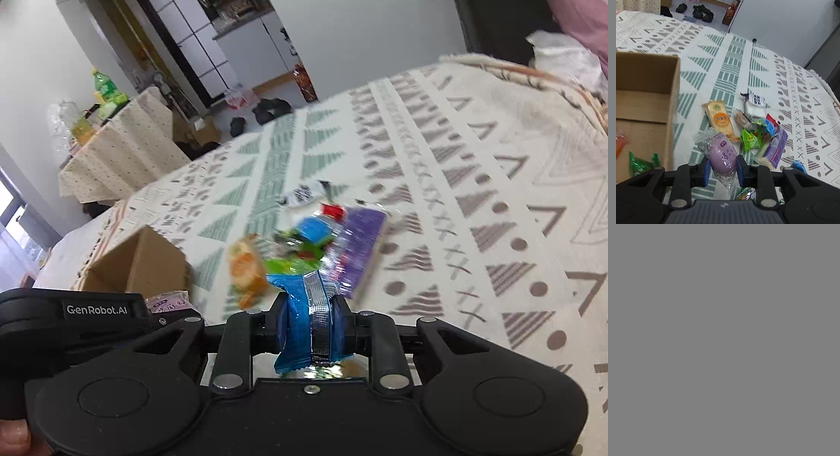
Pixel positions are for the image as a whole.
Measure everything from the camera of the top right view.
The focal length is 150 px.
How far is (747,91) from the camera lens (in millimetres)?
387

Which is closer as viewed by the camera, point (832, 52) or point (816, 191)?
point (816, 191)

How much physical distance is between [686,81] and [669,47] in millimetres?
159

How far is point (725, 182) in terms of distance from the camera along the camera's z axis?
0.13 metres

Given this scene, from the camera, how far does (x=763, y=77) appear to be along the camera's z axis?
456 mm

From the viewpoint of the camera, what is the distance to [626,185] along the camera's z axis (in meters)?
0.06

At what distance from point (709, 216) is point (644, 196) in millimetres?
32

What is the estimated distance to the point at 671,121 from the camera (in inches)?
6.71

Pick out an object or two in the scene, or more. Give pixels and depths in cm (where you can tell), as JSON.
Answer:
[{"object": "cardboard box", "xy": [673, 116]}, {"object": "purple snack pack", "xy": [722, 153], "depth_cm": 13.1}, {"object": "green wrapper", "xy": [640, 164], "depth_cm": 16.8}, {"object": "patterned cloth", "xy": [735, 71], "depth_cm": 42.6}, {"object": "orange-label cracker pack", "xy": [720, 118], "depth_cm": 28.0}, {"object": "long purple pack", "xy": [776, 147], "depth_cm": 27.7}]

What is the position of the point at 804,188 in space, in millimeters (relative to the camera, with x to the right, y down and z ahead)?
(39, 39, 64)

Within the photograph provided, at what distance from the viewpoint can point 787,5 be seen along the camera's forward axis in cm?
108.1

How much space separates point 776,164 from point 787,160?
0.203 ft

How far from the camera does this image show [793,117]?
1.293 ft

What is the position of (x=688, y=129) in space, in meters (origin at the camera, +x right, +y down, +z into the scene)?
(-0.072, 0.031, 0.268)

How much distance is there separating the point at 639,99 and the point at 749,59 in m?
0.36

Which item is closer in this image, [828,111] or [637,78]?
[637,78]

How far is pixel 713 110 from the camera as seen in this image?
0.29 m

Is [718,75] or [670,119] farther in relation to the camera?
[718,75]
